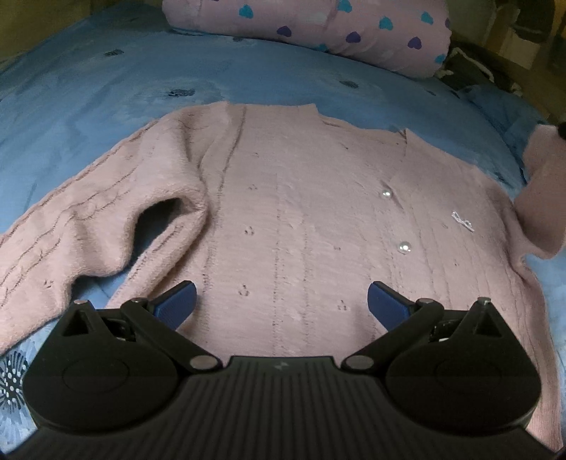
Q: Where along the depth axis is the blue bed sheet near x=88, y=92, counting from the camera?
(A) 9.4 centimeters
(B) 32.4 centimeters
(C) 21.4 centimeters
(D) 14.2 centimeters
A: B
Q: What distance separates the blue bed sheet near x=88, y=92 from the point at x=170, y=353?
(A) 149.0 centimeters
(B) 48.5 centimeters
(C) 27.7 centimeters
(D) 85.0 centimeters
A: B
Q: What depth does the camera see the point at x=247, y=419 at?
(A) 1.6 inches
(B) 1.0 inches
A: A
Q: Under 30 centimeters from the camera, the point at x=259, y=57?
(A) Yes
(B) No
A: B
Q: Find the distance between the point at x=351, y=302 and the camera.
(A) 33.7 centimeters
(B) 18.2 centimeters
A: B
